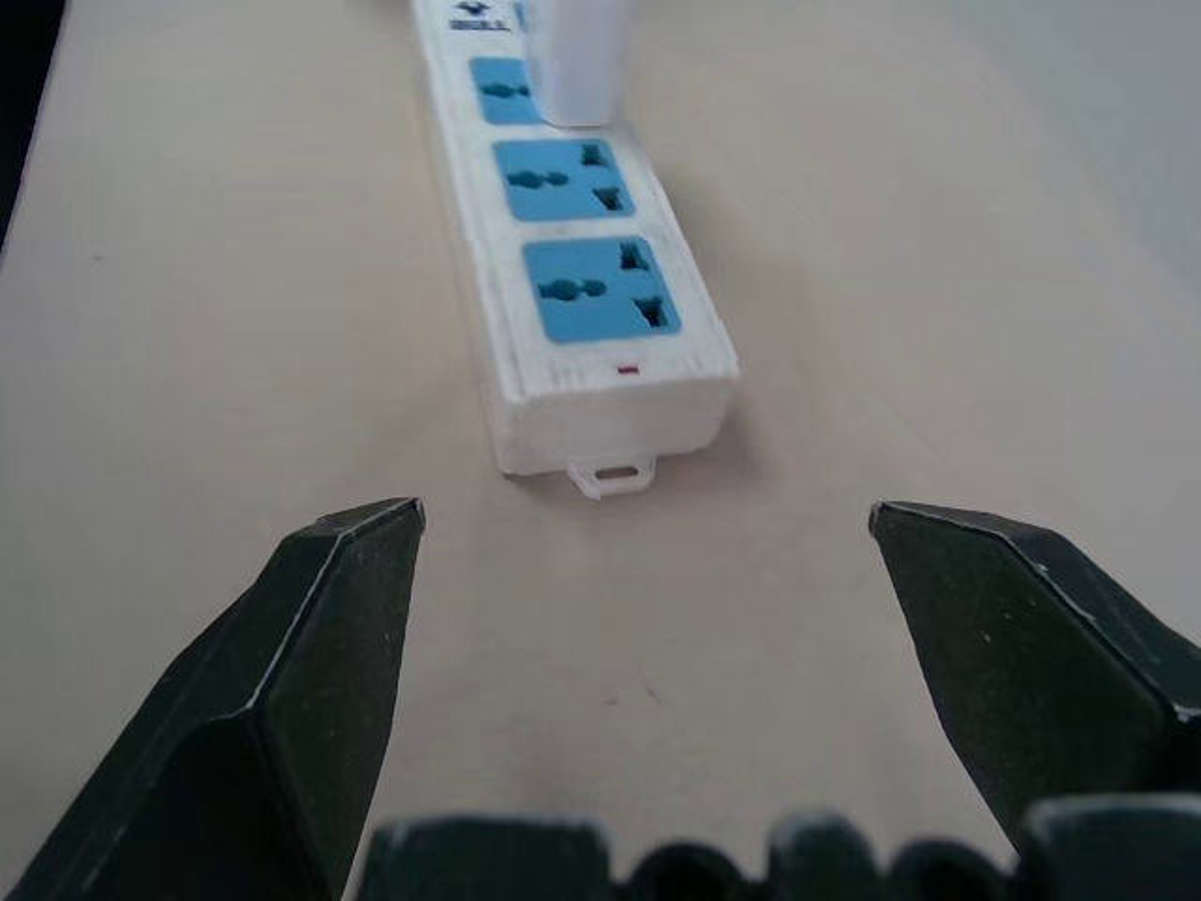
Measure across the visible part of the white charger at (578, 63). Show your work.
Real span ≈ 2.7 cm
Endpoints: (528, 63), (622, 63)
Apparent span = 622 - 528 = 94 px
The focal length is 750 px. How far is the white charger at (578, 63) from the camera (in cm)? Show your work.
Depth = focal length × real span / apparent span = 750 × 2.7 / 94 = 21.5 cm
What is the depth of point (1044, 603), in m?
0.07
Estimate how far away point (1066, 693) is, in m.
0.07
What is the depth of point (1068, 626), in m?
0.07
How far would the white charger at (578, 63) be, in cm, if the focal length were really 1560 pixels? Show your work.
Depth = focal length × real span / apparent span = 1560 × 2.7 / 94 = 44.8 cm
